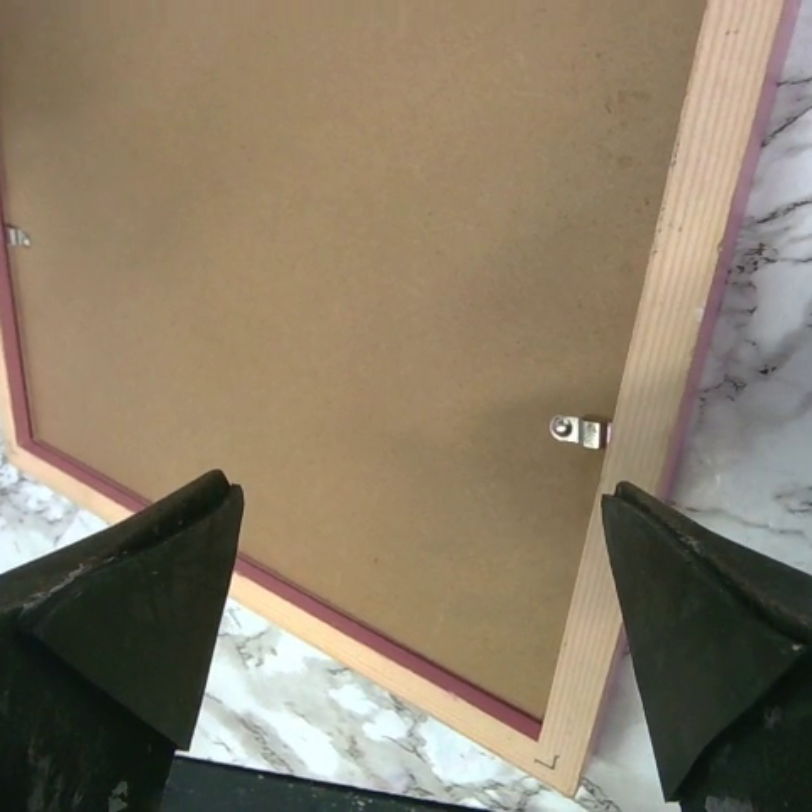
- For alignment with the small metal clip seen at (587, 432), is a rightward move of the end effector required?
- Yes.
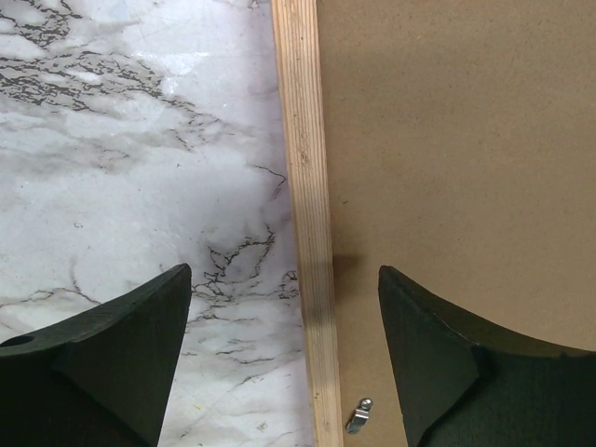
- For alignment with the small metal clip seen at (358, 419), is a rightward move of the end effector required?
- Yes.
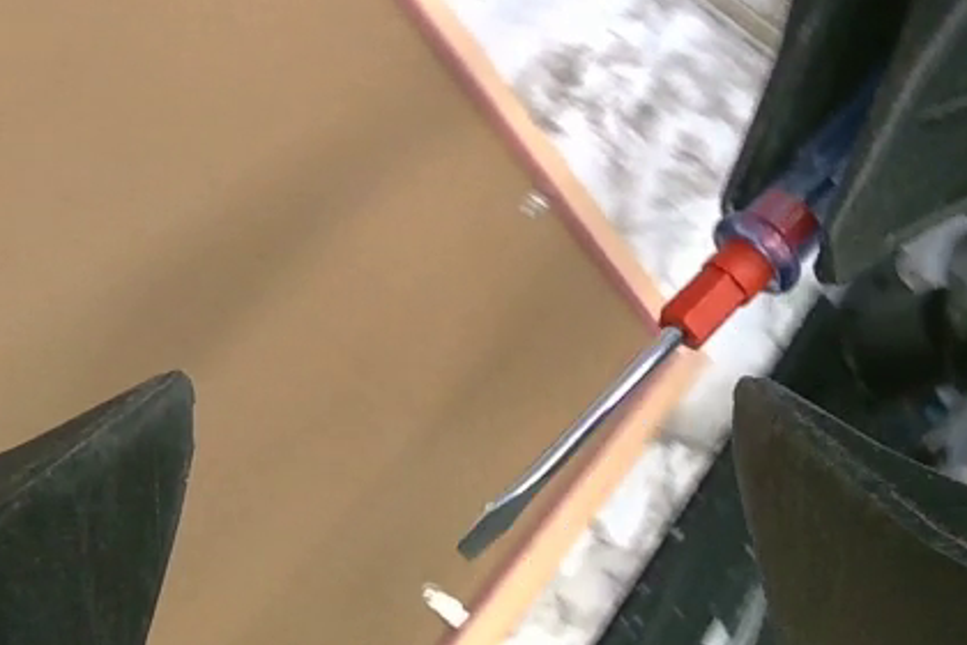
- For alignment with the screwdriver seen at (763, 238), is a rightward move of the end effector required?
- Yes.
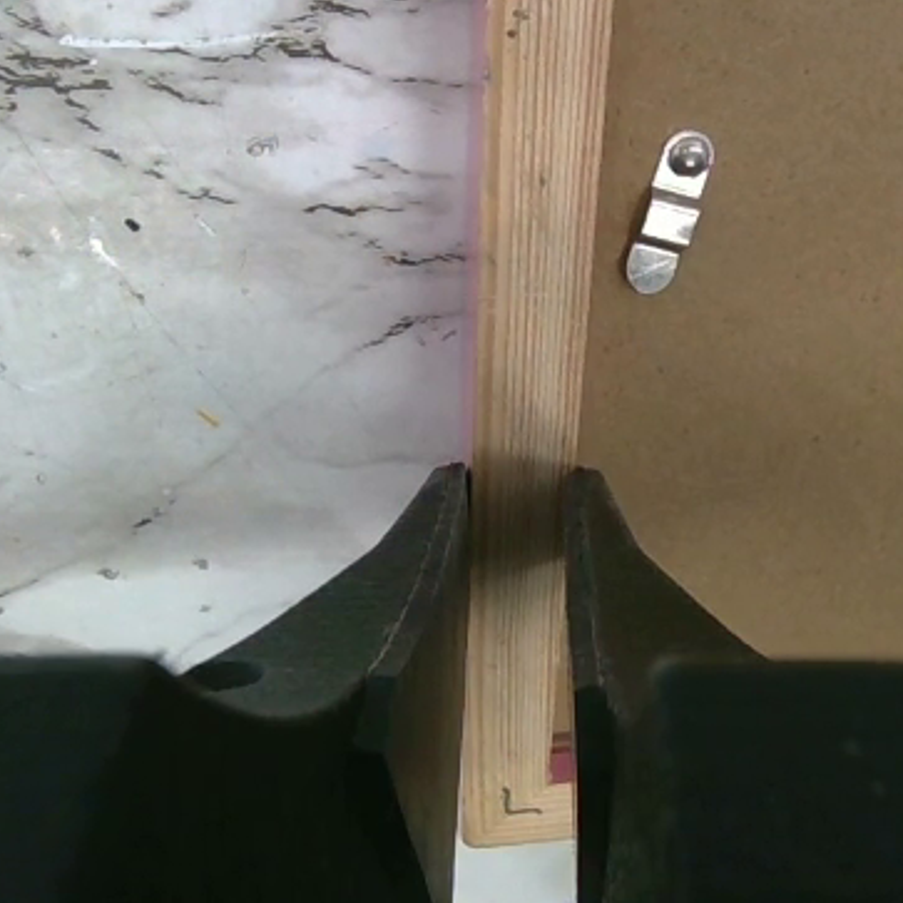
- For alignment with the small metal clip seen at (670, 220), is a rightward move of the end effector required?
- Yes.
